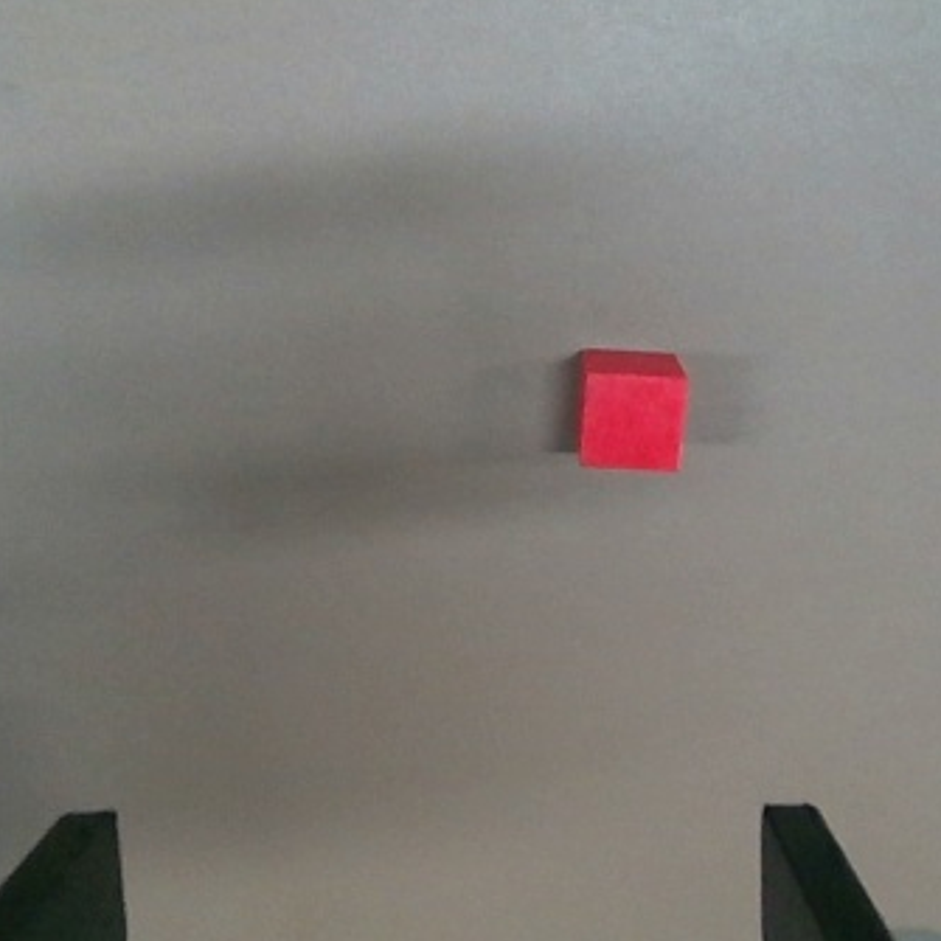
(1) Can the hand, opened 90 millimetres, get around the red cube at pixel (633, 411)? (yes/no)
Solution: Yes
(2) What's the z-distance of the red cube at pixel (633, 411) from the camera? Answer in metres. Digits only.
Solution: 0.380
